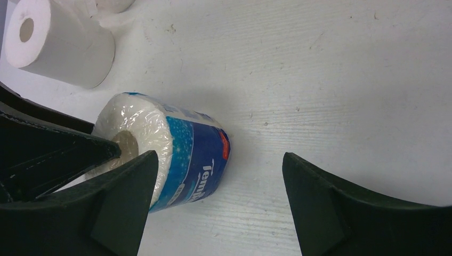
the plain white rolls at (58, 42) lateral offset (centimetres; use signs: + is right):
-21.9
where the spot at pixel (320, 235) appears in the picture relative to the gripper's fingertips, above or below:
below
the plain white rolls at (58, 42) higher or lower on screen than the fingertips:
higher
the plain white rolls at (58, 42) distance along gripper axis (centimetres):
20.3
